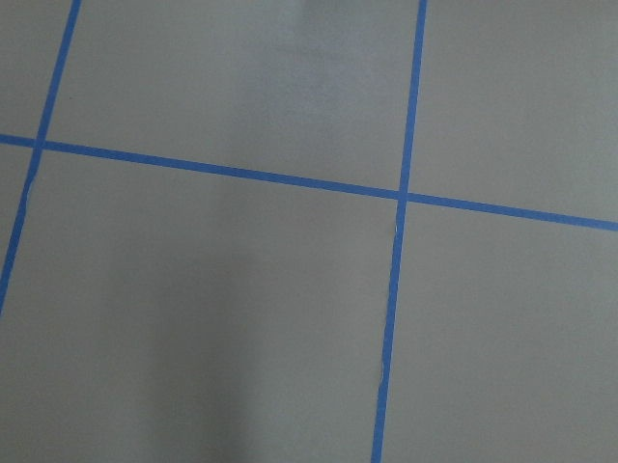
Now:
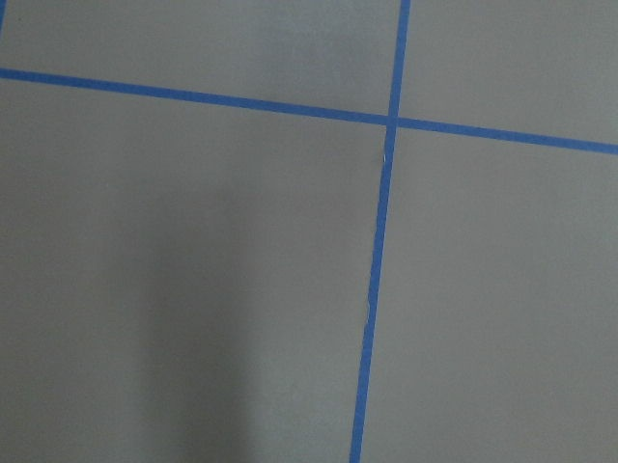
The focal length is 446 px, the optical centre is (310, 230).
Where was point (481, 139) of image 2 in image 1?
[482, 213]
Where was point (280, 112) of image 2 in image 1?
[302, 186]
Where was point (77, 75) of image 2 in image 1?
[120, 150]
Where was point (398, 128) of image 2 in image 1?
[408, 202]
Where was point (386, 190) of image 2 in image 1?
[398, 258]
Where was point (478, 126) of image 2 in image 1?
[479, 202]
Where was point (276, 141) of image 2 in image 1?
[299, 212]
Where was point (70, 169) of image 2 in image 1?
[109, 235]
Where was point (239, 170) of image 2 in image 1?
[265, 238]
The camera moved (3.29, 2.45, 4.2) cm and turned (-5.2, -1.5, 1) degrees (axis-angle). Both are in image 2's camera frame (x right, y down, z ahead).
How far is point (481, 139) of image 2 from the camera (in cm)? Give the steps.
Match in image 1: (482, 213)
Lens distortion: small
Without the rotation = (482, 213) rotated by (5.2, 1.5, -1) degrees = (496, 169)
Disparity in y = 169 − 139 = 30 px
Pixels from centre = 169 − 230 = -61 px
Depth = (focal length × move down − pixels from centre × move ahead) / disparity = (446 × 2.45 − (-61) × 4.2) / 30 = (1092.7 − (-256.2)) / 30 = 1348.9 / 30 = 45.0 cm
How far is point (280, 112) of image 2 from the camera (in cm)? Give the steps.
Match in image 1: (302, 186)
Lens distortion: small
Without the rotation = (302, 186) rotated by (5.2, 1.5, -1) degrees = (313, 145)
Disparity in x = 313 − 280 = 33 px
Pixels from centre = 313 − 310 = 3 px
Depth = (focal length × move right − pixels from centre × move ahead) / disparity = (446 × 3.29 − 3 × 4.2) / 33 = (1467.34 − 12.6) / 33 = 1454.74 / 33 = 44.1 cm
